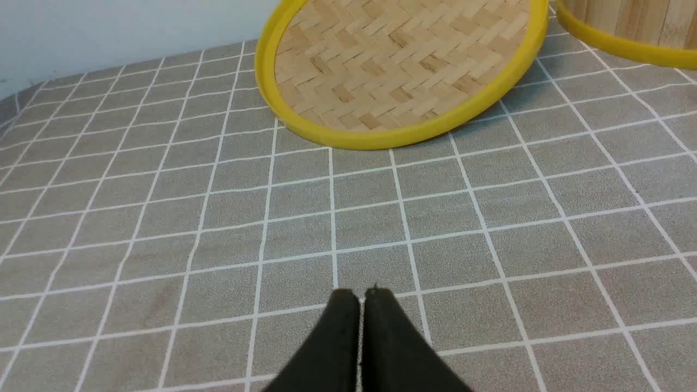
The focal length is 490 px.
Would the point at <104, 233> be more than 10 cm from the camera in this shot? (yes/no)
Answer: Yes.
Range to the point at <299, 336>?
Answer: The depth of the point at <299, 336> is 26.7 cm.
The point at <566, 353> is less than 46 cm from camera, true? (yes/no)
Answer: Yes.
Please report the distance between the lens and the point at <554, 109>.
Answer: The estimated depth of the point at <554, 109> from the camera is 38.0 cm.
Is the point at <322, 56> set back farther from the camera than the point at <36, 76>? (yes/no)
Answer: No.
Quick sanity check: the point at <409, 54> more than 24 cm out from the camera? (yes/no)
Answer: Yes.
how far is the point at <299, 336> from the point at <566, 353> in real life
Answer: Taking depth into account, the point at <566, 353> and the point at <299, 336> are 13.5 cm apart.
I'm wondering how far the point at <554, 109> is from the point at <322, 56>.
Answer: The 3D distance between the point at <322, 56> and the point at <554, 109> comes to 20.3 cm.
